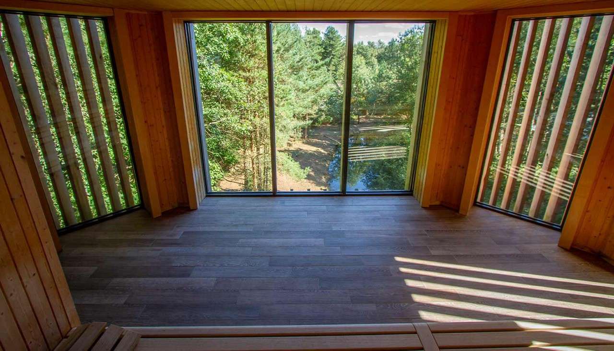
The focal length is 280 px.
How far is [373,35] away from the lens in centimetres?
357

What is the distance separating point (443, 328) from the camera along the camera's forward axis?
5.19 ft

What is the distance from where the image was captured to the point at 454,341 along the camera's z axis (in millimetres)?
1499

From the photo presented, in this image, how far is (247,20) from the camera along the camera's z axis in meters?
3.24

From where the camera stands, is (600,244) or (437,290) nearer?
(437,290)

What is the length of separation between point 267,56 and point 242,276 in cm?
259

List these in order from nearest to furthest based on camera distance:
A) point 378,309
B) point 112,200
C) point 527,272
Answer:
point 378,309 → point 527,272 → point 112,200

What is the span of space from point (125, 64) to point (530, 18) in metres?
4.38

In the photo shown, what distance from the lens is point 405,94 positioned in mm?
3889

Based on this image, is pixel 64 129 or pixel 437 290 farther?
pixel 64 129

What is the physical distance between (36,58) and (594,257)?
5.96 meters

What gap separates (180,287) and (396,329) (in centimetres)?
184

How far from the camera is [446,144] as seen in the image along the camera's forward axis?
3717 millimetres

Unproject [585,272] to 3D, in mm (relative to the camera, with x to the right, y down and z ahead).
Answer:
(2632, 913, 2672)

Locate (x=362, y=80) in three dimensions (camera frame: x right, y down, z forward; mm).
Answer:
(735, -1264, 3752)

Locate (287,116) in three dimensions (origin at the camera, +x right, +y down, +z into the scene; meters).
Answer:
(-0.32, -0.99, 4.71)

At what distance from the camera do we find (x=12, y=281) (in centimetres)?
132

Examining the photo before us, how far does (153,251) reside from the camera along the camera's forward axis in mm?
2938

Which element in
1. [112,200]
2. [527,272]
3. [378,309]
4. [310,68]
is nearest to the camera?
[378,309]

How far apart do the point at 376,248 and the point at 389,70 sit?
2.37 m

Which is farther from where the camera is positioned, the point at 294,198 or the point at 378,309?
the point at 294,198

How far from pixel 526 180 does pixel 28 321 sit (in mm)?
4680

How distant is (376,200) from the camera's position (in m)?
4.09
